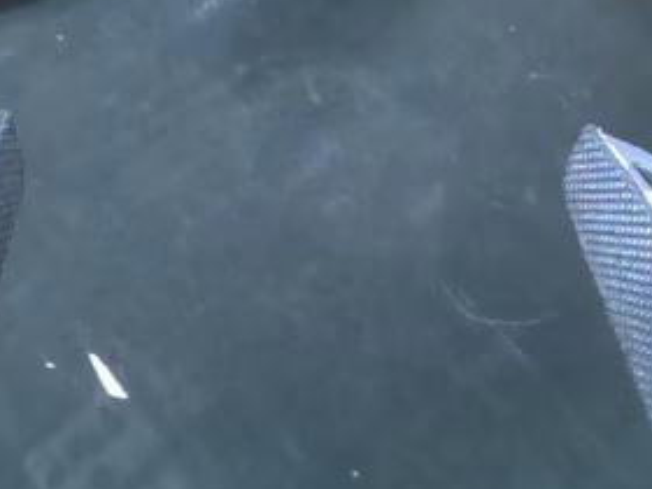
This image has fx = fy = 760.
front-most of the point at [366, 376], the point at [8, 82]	the point at [366, 376]
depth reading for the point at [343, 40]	31.0 centimeters
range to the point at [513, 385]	25.6 centimeters
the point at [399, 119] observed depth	29.4 centimeters
